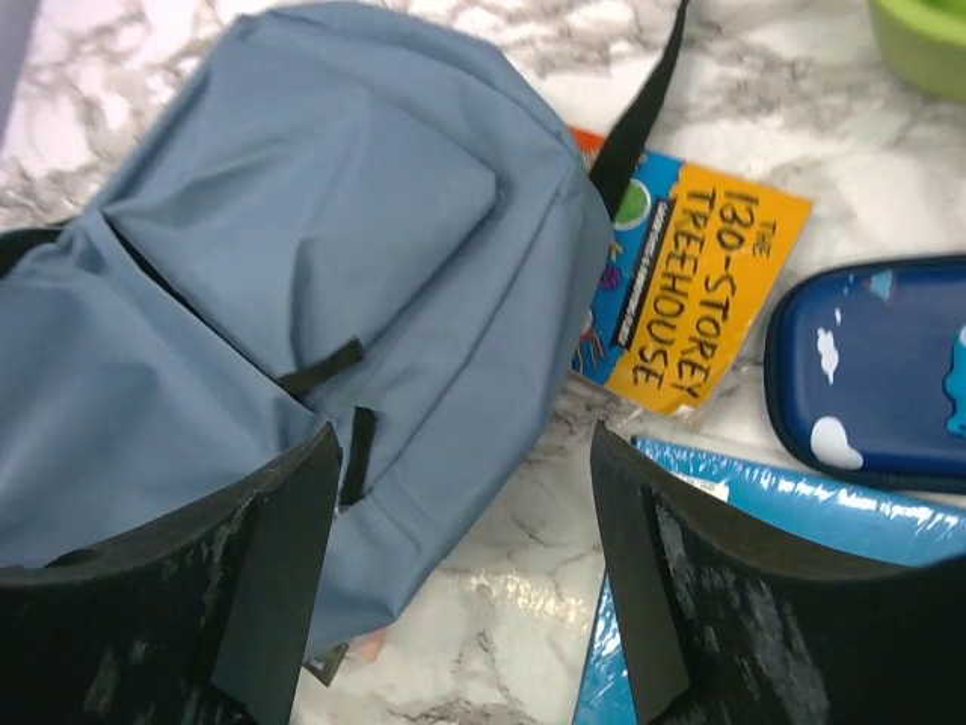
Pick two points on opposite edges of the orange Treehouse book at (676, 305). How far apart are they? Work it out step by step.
Real span ≈ 12.8 cm
Edges: (638, 404), (727, 176)
Span in the image = √((727 − 638)² + (404 − 176)²) = 245 px
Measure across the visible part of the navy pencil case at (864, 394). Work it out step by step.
Real span ≈ 9.9 cm
Edges: (864, 263), (864, 484)
Span in the image = 484 − 263 = 221 px
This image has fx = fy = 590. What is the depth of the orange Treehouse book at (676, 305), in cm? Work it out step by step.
Depth = focal length × real span ÷ span in the image = 590 × 12.8 ÷ 245 = 30.8 cm
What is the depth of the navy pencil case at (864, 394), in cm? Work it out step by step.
Depth = focal length × real span ÷ span in the image = 590 × 9.9 ÷ 221 = 26.4 cm
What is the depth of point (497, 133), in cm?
29.0
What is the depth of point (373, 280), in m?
0.298
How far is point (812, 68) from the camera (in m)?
0.321
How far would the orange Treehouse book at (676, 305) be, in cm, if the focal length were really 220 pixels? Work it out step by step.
Depth = focal length × real span ÷ span in the image = 220 × 12.8 ÷ 245 = 11.5 cm
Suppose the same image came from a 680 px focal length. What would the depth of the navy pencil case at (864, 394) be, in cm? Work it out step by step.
Depth = focal length × real span ÷ span in the image = 680 × 9.9 ÷ 221 = 30.5 cm
